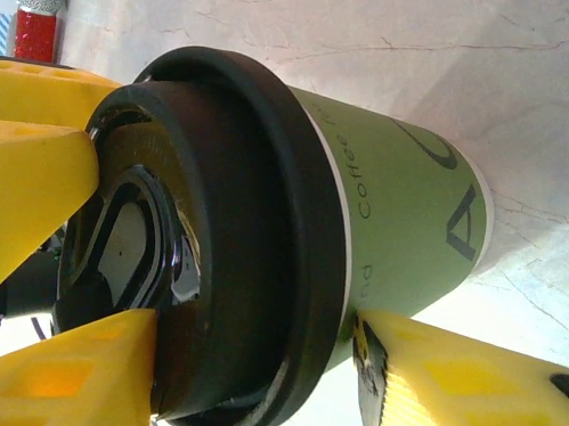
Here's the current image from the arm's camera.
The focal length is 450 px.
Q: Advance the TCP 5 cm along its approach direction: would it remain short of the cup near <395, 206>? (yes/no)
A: no
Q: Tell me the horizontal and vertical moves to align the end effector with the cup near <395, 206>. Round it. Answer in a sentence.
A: 3 cm to the right and 2 cm up should do it.
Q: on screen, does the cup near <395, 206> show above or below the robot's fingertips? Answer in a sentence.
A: The cup near <395, 206> appears above the robot's fingertips in the picture.
